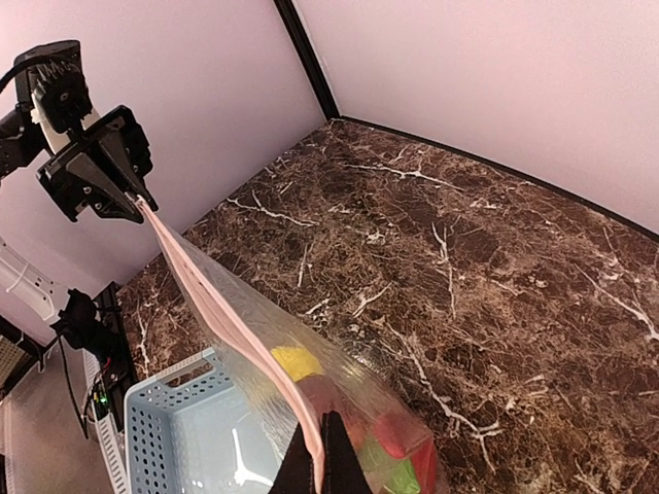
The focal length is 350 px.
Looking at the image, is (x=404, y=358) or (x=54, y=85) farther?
(x=404, y=358)

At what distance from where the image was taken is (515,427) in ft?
0.990

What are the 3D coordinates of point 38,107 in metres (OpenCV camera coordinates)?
(-0.192, -0.096, 0.174)

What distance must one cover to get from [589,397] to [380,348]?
0.869 ft

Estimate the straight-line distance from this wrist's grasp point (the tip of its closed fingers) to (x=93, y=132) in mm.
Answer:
288

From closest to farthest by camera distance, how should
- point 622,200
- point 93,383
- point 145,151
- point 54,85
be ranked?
point 54,85 < point 145,151 < point 622,200 < point 93,383

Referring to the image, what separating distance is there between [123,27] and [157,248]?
0.524m

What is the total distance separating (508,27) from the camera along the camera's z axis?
382mm

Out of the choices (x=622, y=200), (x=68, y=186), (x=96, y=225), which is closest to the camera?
(x=68, y=186)

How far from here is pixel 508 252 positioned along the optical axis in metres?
0.444

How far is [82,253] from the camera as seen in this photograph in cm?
69.9

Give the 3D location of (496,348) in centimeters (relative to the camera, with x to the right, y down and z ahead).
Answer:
(20.8, 11.8, 36.9)

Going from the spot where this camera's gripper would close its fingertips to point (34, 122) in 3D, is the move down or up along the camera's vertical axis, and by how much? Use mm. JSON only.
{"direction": "up", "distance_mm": 182}

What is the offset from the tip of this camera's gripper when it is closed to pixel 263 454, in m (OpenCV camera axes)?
(-0.070, 0.201, 0.286)

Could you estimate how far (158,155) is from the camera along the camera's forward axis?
0.714 m

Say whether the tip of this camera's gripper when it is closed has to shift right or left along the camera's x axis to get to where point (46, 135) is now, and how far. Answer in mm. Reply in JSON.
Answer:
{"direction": "left", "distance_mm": 232}

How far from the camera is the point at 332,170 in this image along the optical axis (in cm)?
72.1

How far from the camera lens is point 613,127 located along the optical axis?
342mm

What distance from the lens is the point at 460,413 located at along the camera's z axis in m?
0.337

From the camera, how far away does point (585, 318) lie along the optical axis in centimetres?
34.0

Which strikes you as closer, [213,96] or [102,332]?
[102,332]

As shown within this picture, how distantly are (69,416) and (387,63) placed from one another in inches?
37.57

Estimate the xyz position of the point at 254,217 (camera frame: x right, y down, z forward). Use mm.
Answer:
(-132, -62, 710)

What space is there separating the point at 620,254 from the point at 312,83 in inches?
31.05

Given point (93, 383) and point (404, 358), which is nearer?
point (404, 358)

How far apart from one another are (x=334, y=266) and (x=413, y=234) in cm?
13.2

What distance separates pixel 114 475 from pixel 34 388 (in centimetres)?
42.8
